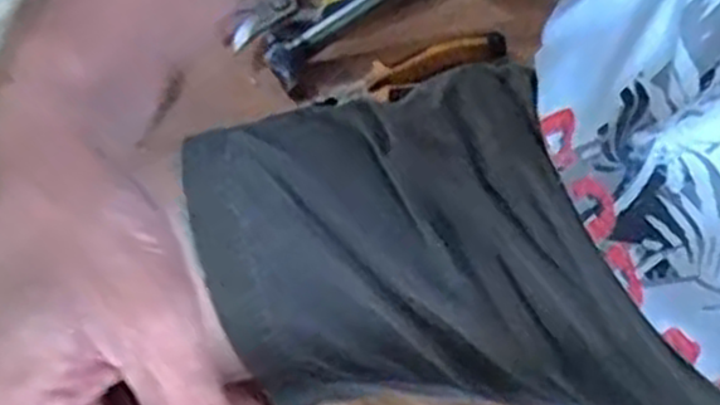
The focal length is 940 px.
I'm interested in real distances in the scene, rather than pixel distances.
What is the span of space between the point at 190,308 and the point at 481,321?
227 millimetres

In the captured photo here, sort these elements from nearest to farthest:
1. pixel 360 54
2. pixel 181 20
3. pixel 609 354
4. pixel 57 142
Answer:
pixel 57 142 < pixel 181 20 < pixel 609 354 < pixel 360 54

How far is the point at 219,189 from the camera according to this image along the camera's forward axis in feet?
1.62

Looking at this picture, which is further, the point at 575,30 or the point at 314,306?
the point at 314,306

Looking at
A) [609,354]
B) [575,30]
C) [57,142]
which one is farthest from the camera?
[609,354]

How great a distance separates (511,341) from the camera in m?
0.49

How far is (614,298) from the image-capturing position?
0.47 meters

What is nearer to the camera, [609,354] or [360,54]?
[609,354]

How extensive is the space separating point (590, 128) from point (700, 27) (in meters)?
0.09

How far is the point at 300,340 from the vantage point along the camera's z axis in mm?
508

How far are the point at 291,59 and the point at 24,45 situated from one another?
0.42 metres

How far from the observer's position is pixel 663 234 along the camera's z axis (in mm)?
384

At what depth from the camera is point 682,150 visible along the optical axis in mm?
346

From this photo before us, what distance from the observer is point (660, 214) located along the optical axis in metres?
0.38

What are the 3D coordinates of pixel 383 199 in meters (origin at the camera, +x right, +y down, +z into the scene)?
(0.013, -0.002, 0.490)

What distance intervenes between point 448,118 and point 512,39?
0.26 meters

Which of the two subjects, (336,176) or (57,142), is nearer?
(57,142)

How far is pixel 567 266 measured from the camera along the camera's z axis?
0.48m

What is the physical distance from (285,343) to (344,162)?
0.10 metres

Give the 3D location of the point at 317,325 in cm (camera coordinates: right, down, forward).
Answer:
(-2.1, 6.5, 50.7)

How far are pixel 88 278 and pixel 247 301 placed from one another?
216 mm

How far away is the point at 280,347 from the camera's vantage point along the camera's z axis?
1.665 feet

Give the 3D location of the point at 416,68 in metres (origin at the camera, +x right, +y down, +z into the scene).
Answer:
(0.042, -0.099, 0.691)
